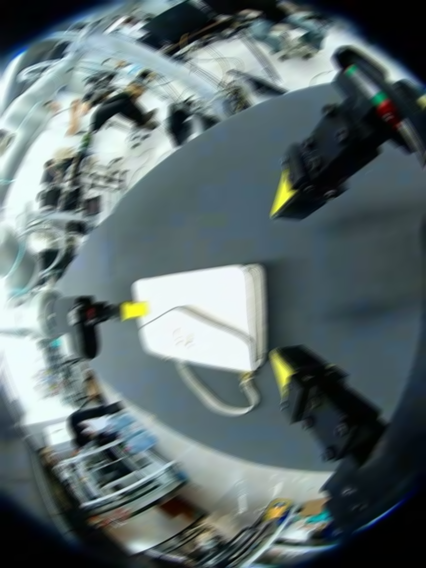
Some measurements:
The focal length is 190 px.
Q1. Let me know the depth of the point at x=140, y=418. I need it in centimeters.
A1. 249.5 centimetres

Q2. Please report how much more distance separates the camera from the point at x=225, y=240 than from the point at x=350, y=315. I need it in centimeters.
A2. 10.0 centimetres

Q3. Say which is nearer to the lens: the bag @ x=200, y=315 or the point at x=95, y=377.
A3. The bag @ x=200, y=315

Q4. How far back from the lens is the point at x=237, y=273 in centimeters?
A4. 20.9 centimetres

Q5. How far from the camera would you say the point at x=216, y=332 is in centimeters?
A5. 22.6 centimetres

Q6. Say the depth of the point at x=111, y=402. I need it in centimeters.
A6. 337.4 centimetres

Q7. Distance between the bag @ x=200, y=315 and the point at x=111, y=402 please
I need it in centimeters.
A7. 482.8 centimetres

